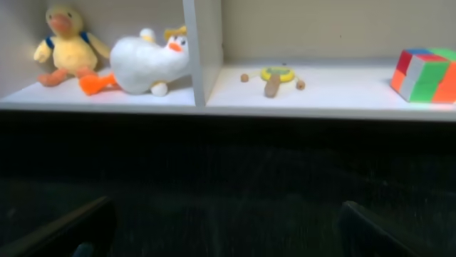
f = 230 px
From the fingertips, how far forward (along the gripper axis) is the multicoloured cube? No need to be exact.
approximately 193 mm
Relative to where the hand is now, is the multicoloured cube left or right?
right
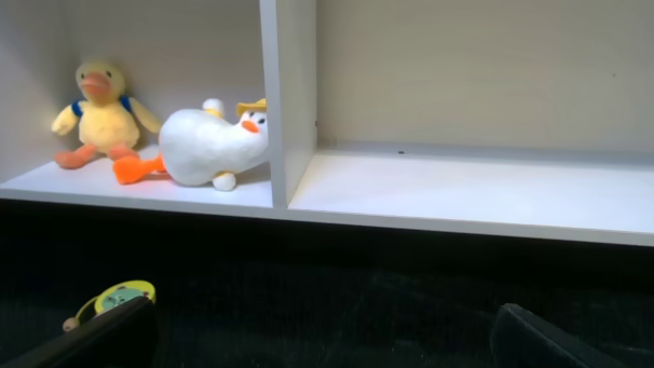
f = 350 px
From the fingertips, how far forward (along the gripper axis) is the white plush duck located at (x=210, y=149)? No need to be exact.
approximately 242 mm
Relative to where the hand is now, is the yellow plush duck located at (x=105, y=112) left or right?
left
